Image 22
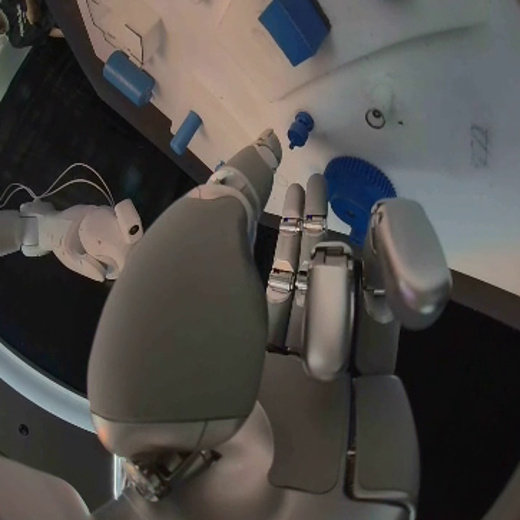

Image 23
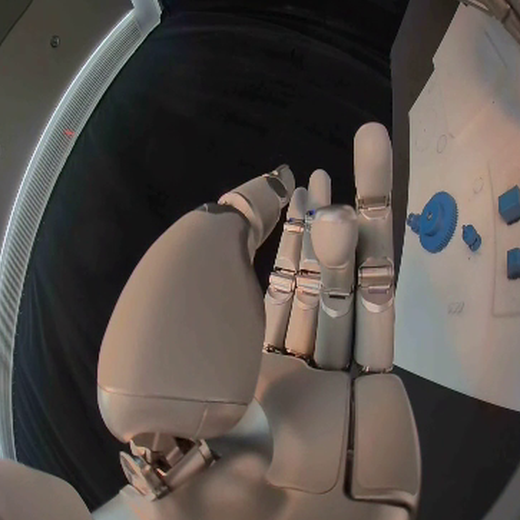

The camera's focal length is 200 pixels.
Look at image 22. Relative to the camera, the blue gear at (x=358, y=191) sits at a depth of 12.1 cm.
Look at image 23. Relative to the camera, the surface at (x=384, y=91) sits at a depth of 63.8 cm.
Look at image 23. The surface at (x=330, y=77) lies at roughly 66.1 cm from the camera.
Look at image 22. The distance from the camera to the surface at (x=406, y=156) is 8.8 cm.
